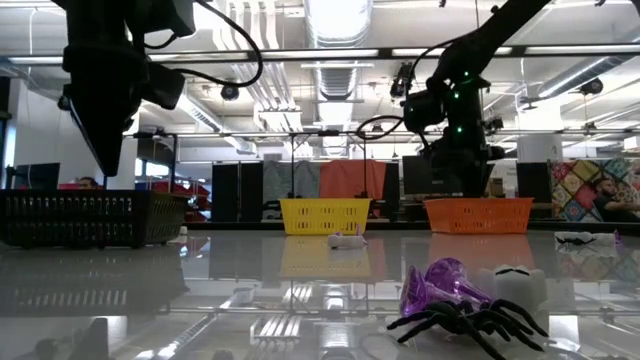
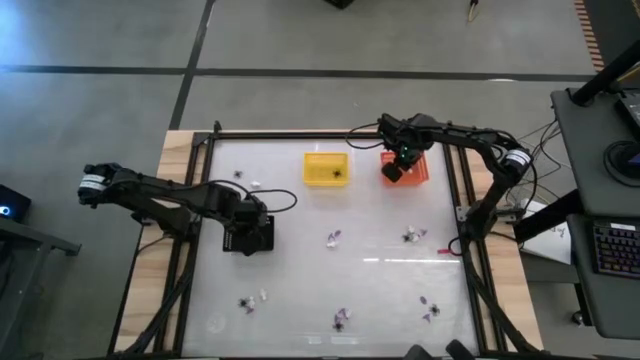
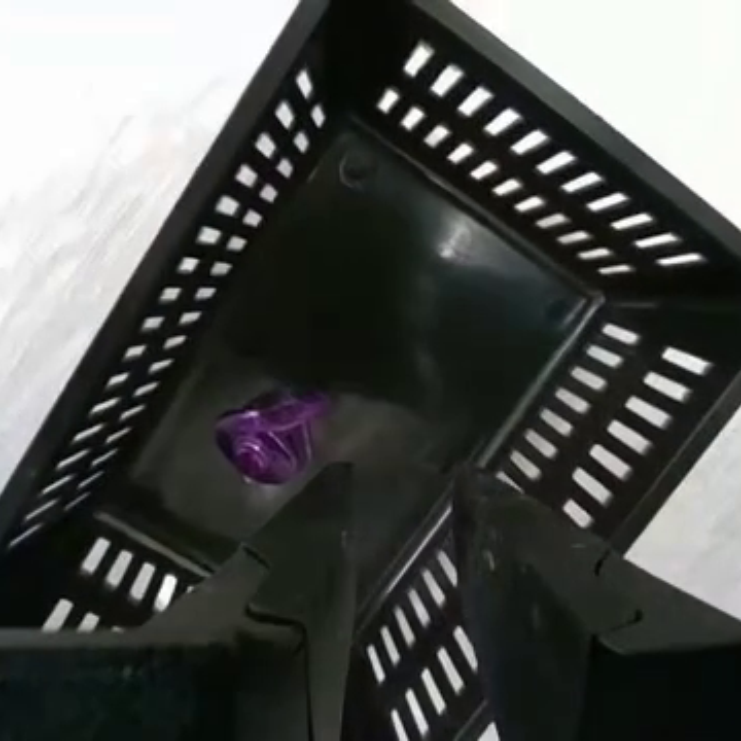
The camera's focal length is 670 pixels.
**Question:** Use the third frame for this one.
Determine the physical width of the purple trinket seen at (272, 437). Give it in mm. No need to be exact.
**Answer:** It's about 26mm across.

